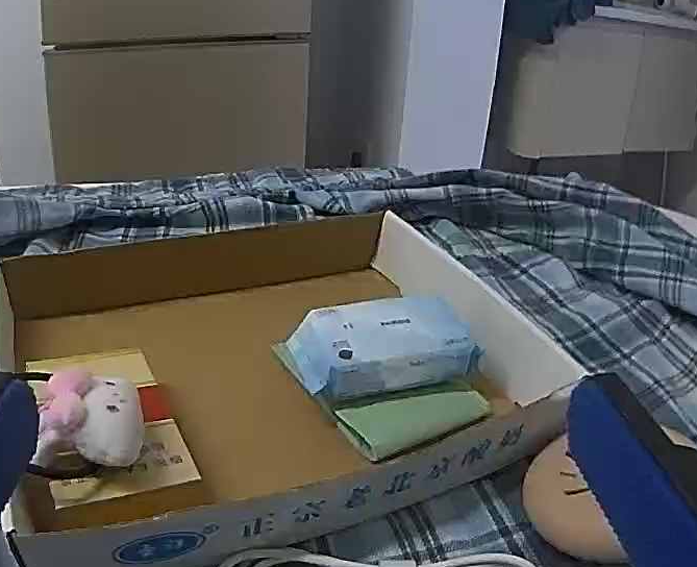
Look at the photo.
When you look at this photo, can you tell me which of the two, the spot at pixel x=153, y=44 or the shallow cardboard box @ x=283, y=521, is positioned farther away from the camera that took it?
The spot at pixel x=153, y=44
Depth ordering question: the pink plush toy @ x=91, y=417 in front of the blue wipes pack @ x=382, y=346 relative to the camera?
Yes
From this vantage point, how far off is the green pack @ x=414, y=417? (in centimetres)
Approx. 29.0 cm
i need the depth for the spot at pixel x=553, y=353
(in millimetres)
Approx. 293 mm
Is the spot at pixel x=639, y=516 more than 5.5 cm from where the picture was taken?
Yes
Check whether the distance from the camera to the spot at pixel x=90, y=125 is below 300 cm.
Yes
